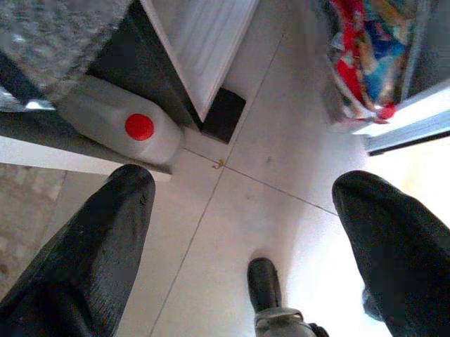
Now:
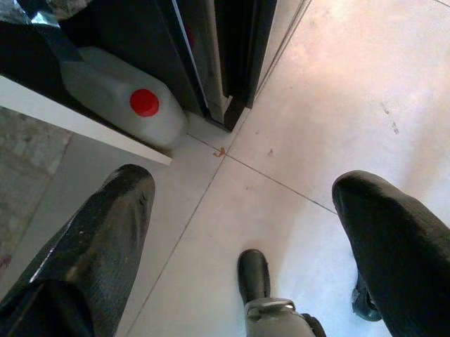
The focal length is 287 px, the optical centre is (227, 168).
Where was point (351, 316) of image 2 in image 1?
[363, 317]
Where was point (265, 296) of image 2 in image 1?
[276, 305]
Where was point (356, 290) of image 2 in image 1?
[365, 291]
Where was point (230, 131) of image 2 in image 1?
[226, 143]
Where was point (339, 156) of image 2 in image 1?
[338, 159]
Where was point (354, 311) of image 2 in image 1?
[365, 312]
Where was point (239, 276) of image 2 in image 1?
[248, 286]
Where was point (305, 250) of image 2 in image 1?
[311, 255]
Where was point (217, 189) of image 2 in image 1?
[219, 201]
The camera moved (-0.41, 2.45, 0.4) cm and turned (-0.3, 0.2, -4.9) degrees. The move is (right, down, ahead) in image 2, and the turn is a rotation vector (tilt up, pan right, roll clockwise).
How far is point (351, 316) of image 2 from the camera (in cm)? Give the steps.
In image 1: (363, 317)
Lens distortion: small
Corrected for the turn = (363, 317) rotated by (0.3, -0.2, 4.9) degrees = (348, 326)
Parallax in y = 326 - 316 = 10 px
Pixels from centre = 326 - 168 = 158 px
Depth = (focal length × move down - pixels from centre × move ahead) / parallax = (287 × 2.45 - 158 × 0.4) / 10 = (703.15 - 63.2) / 10 = 639.95 / 10 = 64.0 cm
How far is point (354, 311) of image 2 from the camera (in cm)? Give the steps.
In image 1: (365, 312)
Lens distortion: small
Corrected for the turn = (365, 312) rotated by (0.3, -0.2, 4.9) degrees = (351, 321)
Parallax in y = 321 - 311 = 10 px
Pixels from centre = 321 - 168 = 153 px
Depth = (focal length × move down - pixels from centre × move ahead) / parallax = (287 × 2.45 - 153 × 0.4) / 10 = (703.15 - 61.2) / 10 = 641.95 / 10 = 64.2 cm
